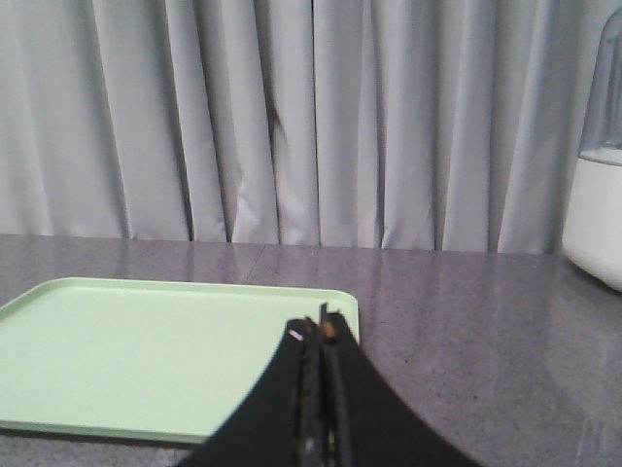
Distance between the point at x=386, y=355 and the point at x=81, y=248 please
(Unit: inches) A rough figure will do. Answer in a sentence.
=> As the crow flies, the point at x=386, y=355 to the point at x=81, y=248 is 21 inches.
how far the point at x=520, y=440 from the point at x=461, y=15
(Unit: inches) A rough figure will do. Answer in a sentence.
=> From the point at x=520, y=440 to the point at x=461, y=15 it is 22 inches.
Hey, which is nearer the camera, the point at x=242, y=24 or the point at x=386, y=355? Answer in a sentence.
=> The point at x=242, y=24 and the point at x=386, y=355 differ in depth, and the closer of them is the point at x=386, y=355.
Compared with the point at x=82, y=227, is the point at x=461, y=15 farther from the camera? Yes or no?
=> no
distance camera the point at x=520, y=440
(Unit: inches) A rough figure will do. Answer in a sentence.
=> The distance between the camera and the point at x=520, y=440 comes out to 13 inches.
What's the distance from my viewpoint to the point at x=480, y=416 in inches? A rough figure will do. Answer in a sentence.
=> The point at x=480, y=416 is at a depth of 14 inches.
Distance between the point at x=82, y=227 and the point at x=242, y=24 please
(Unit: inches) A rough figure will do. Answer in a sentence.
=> Between the point at x=82, y=227 and the point at x=242, y=24, the distance is 17 inches.
